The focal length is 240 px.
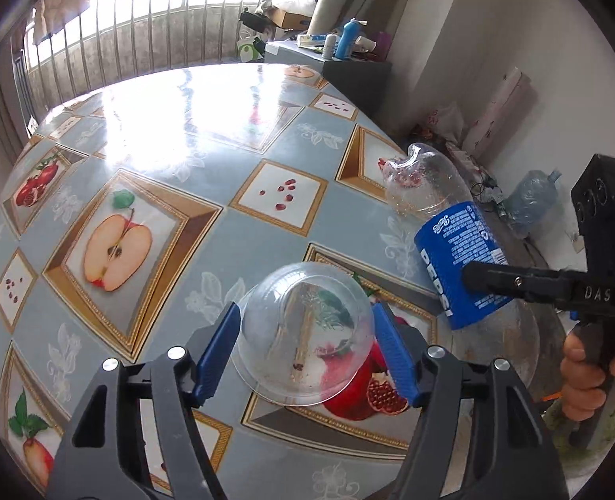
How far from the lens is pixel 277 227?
182mm

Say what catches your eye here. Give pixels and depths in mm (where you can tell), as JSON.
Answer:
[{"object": "round table", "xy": [179, 112], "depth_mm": 243}, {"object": "clear plastic cup", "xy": [306, 337]}, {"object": "bottle", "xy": [456, 246], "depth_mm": 142}, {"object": "grey cabinet", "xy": [346, 68], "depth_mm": 773}]

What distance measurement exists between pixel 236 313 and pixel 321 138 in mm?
222

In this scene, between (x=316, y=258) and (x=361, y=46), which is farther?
(x=361, y=46)

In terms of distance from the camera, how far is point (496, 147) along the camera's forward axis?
114.3 centimetres

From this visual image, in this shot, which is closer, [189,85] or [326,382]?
[326,382]

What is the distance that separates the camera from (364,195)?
0.22 meters

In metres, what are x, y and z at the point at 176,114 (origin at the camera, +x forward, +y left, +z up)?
(0.241, 0.167, 0.171)

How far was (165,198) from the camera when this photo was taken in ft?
0.57

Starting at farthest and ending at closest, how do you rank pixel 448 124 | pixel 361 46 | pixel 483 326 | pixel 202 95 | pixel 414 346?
pixel 448 124 > pixel 361 46 > pixel 202 95 > pixel 483 326 > pixel 414 346

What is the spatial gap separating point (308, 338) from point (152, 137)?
0.872 ft

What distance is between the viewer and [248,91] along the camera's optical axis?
294 millimetres

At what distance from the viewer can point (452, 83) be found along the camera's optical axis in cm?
99.8

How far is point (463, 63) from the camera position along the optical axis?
34.52 inches

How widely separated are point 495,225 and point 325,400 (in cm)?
138.3

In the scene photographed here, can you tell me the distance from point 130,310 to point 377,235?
0.20 m

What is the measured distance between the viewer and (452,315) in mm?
146

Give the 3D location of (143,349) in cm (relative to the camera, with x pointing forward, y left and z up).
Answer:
(11.6, 10.2, -6.2)
